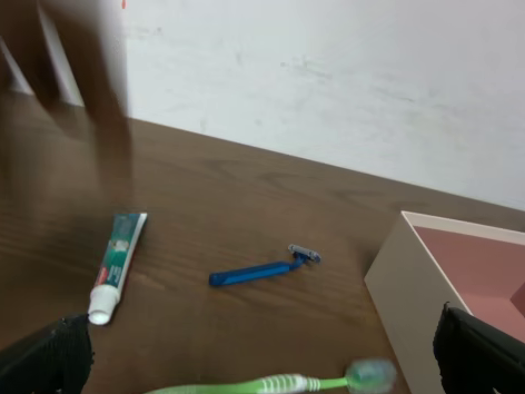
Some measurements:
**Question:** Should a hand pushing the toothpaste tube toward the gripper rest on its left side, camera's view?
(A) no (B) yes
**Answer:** (B) yes

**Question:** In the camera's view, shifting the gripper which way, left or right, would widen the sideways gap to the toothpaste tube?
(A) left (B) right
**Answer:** (B) right

